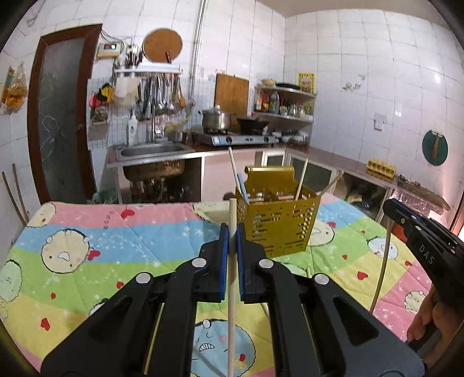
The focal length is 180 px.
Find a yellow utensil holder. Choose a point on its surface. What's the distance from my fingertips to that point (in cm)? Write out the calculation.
Where the fingertips would meet: pixel (231, 231), depth ≈ 13.1 cm
Yellow utensil holder: pixel (277, 221), depth ≈ 30.1 cm
Ahead = object depth - fingertip depth = 30.1 - 13.1 = 17.0 cm
Right of the fingertips ≈ 8.0 cm
Down from the fingertips ≈ 3.0 cm
Total distance = √(ahead² + right² + down²) = √(17.0² + 8.0² + 3.0²) = 19.0 cm
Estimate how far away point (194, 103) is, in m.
1.462
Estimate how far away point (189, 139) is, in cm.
151.5
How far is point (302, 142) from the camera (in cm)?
189.9
